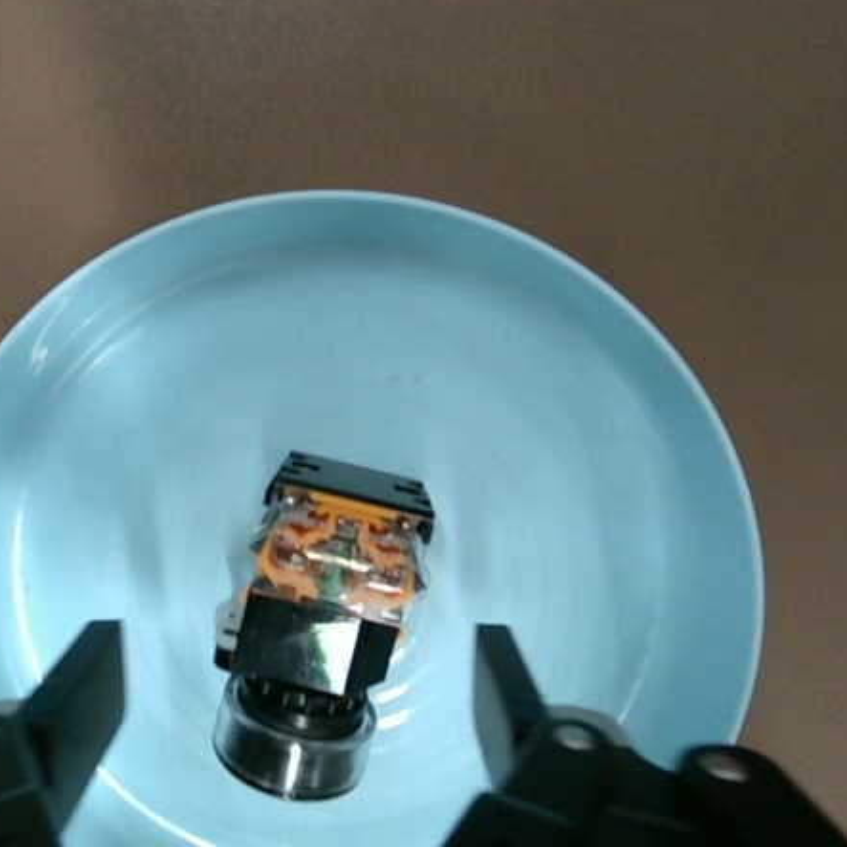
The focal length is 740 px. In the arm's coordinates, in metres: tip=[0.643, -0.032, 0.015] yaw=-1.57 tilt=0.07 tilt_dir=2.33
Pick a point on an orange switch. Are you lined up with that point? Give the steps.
Orange switch: at (335, 580)
Spot straight below the gripper: (297, 676)
Error right in the picture ~ 0.009 m
Error up in the picture ~ 0.028 m
Picture right, in the arm's axes = (cos(yaw), sin(yaw)) = (cos(-1.57), sin(-1.57)) = (0.001, -1.000)
Picture up, in the arm's axes = (-sin(yaw), cos(yaw)) = (1.000, 0.001)
Move = error right * picture right + error up * picture up = 0.009 * (0.001, -1.000) + 0.028 * (1.000, 0.001) = (0.028, -0.009) m
Goal = tip + move = (0.643, -0.032) + (0.028, -0.009) = (0.671, -0.041) m
Length of the move = sqrt(0.028**2 + (-0.009)**2) = 0.029 m
Lined up (within 0.02 m)? 0.029 >= 0.02, so no
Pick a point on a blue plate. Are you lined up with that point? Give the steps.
Blue plate: at (339, 312)
Spot straight below the gripper: (297, 676)
Error right in the picture ~ 0.010 m
Error up in the picture ~ 0.080 m
Picture right, in the arm's axes = (cos(yaw), sin(yaw)) = (cos(-1.57), sin(-1.57)) = (0.001, -1.000)
Picture up, in the arm's axes = (-sin(yaw), cos(yaw)) = (1.000, 0.001)
Move = error right * picture right + error up * picture up = 0.010 * (0.001, -1.000) + 0.080 * (1.000, 0.001) = (0.080, -0.010) m
Goal = tip + move = (0.643, -0.032) + (0.080, -0.010) = (0.723, -0.042) m
Length of the move = sqrt(0.080**2 + (-0.010)**2) = 0.081 m
Lined up (within 0.02 m)? 0.081 >= 0.02, so no
